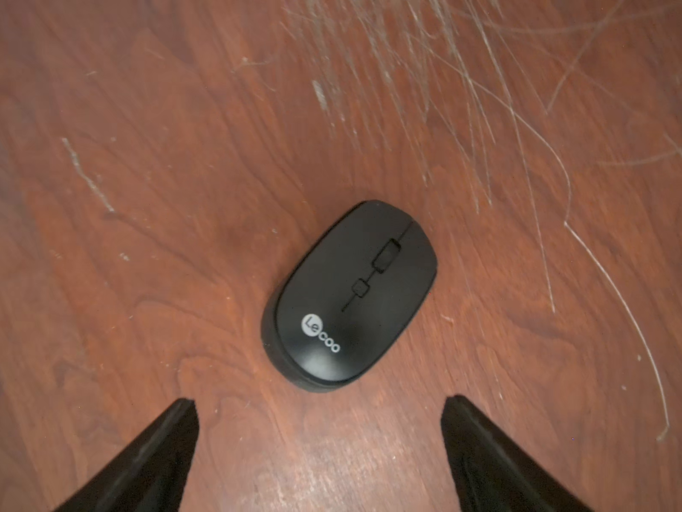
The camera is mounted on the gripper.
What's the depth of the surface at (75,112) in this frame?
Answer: 15.8cm
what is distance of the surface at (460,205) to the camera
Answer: 16.5cm
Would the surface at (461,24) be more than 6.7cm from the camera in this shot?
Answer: yes
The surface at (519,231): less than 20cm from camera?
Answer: yes
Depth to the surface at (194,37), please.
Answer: 16.0cm
